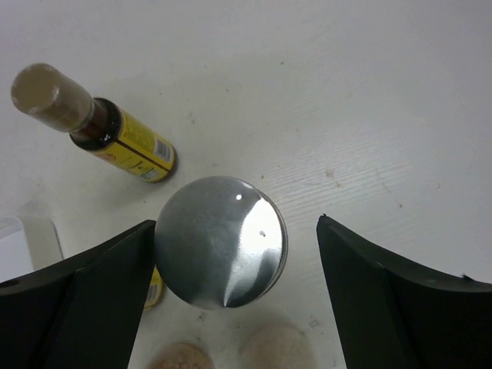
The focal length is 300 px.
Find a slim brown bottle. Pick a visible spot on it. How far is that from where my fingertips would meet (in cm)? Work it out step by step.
Where the fingertips would meet: pixel (237, 226), depth ≈ 14.9 cm
Slim brown bottle: pixel (101, 128), depth ≈ 18.9 cm
Ahead = object depth - fingertip depth = 18.9 - 14.9 = 4.0 cm
Right of the fingertips ≈ -8.6 cm
Down from the fingertips ≈ -5.6 cm
Straight-line distance = √(ahead² + right² + down²) = √(4.0² + (-8.6)² + (-5.6)²) = 11.0 cm
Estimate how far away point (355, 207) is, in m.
0.27
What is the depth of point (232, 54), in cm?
31.3
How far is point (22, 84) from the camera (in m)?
0.15
